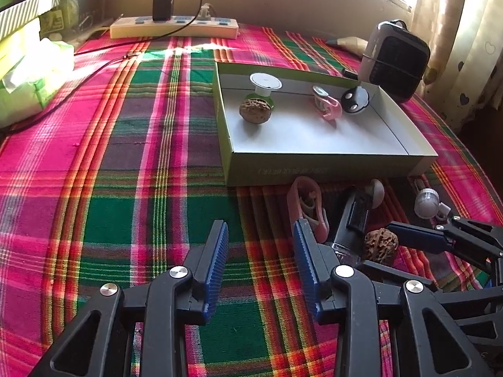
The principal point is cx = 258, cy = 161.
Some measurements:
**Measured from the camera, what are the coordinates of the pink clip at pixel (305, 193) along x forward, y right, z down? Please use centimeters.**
(17.8, 3.5, 2.1)

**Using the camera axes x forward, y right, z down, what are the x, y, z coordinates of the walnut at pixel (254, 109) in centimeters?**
(21.7, -0.5, -5.2)

